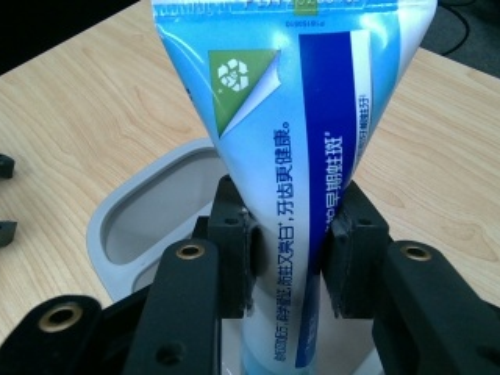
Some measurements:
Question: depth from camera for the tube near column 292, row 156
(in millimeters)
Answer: Around 76 millimeters.

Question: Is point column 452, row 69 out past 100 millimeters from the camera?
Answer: yes

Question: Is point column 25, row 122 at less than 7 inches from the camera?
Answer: no

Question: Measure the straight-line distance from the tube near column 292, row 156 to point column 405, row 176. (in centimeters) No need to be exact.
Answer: Just about 22 centimeters.

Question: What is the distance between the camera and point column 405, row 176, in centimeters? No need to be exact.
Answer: Its depth is about 26 centimeters.

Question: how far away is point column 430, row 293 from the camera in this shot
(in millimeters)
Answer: Somewhere near 61 millimeters.

